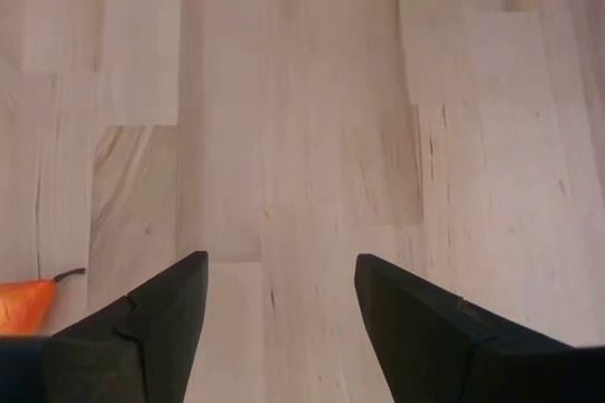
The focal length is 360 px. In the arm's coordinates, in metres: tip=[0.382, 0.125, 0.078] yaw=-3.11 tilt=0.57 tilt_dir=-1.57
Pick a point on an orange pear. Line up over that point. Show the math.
Orange pear: pixel (9, 307)
Spot straight below the gripper: (270, 271)
Error right in the picture ≈ -0.119 m
Error up in the picture ≈ -0.017 m
Picture right, in the arm's axes = (cos(yaw), sin(yaw)) = (cos(-3.11), sin(-3.11)) = (-1.000, -0.032)
Picture up, in the arm's axes = (-sin(yaw), cos(yaw)) = (0.032, -1.000)
Move = error right × picture right + error up × picture up = -0.119 × (-1.000, -0.032) + (-0.017) × (0.032, -1.000) = (0.118, 0.021) m
Target = tip + move = (0.382, 0.125) + (0.118, 0.021) = (0.500, 0.146) m
Distance to move = √(0.118² + 0.021²) = 0.120 m
Lined up before the move (within 0.02 m)? 0.120 ≥ 0.02, so no
